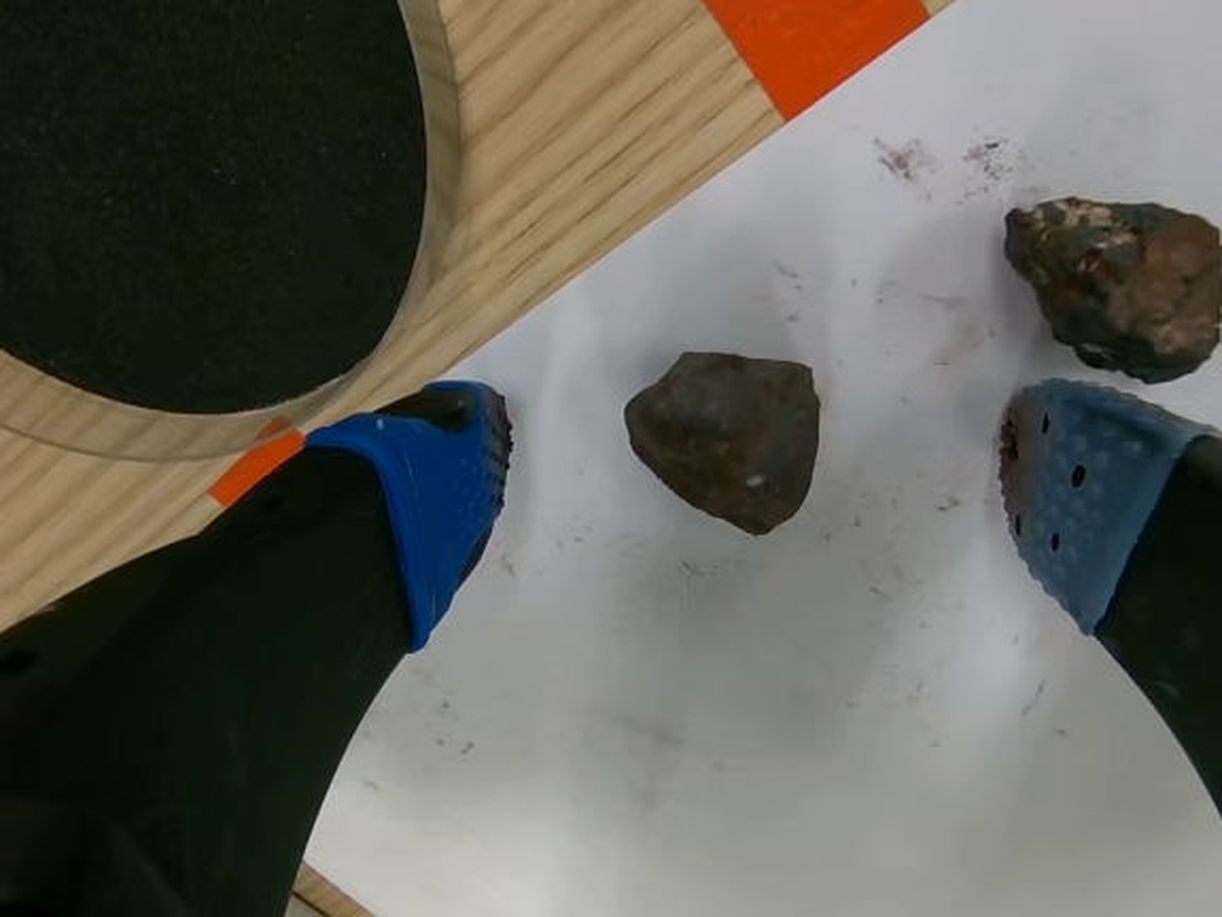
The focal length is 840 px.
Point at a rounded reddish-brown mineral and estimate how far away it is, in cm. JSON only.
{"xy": [724, 442], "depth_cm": 9.9}
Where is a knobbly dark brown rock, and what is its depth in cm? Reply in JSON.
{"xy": [1116, 279], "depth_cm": 8.7}
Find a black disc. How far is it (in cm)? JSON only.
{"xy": [191, 134], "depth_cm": 10.3}
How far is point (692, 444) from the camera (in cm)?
9.9
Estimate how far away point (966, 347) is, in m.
0.11
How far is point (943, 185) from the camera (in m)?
0.10
